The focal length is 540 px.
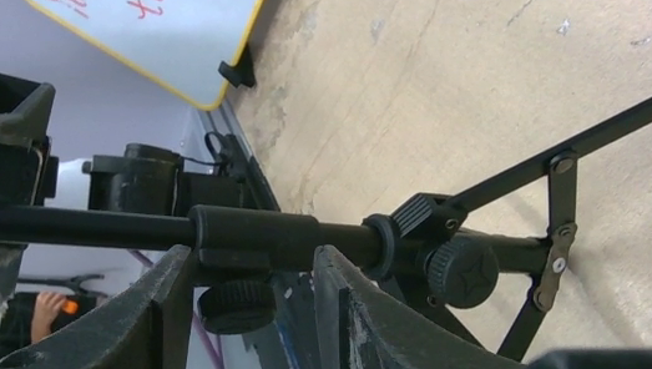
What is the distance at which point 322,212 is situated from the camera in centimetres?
41.7

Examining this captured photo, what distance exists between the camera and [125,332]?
8.1cm

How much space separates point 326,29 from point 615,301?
0.304 metres

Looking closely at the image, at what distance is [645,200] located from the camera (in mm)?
210

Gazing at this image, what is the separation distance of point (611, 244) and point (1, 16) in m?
0.686

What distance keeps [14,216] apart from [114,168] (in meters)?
0.332

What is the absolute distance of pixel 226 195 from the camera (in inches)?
20.32

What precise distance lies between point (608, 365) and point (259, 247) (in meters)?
0.127

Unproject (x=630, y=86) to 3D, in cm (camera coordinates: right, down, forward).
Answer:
(11.4, -3.7, 22.0)

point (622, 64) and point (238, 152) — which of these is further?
point (238, 152)

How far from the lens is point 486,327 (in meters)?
0.266

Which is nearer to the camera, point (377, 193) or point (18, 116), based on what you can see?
point (18, 116)

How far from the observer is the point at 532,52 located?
0.261m

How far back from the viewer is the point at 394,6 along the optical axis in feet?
1.190

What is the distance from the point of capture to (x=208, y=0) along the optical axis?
53.4 centimetres

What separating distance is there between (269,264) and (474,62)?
18.6cm

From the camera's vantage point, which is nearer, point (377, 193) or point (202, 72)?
point (377, 193)

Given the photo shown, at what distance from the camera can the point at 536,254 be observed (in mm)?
196

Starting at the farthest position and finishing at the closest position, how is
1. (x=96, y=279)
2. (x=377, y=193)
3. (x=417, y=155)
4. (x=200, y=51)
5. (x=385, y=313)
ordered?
(x=96, y=279) → (x=200, y=51) → (x=377, y=193) → (x=417, y=155) → (x=385, y=313)

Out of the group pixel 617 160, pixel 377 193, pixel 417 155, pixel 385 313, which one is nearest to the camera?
pixel 385 313

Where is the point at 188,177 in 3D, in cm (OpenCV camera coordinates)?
(-13.0, -0.6, 50.1)

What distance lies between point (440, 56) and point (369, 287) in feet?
0.759

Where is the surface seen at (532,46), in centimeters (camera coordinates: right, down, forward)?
(9.3, -6.3, 26.2)
